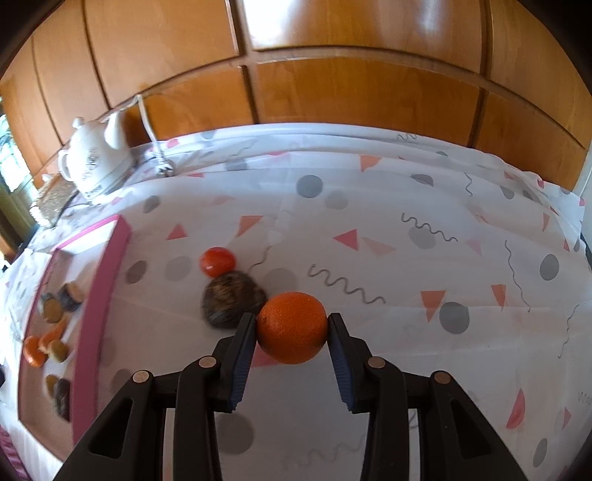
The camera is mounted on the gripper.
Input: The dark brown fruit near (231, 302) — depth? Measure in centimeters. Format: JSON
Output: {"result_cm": 15.0}
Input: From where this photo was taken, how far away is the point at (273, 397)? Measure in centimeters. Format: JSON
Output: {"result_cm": 12.8}
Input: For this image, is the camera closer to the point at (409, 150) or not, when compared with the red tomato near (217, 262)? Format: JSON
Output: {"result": false}
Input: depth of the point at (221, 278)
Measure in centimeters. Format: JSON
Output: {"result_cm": 16.6}
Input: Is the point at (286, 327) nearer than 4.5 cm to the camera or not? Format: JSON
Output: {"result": false}
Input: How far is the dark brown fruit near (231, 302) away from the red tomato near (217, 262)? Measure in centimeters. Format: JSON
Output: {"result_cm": 4.3}
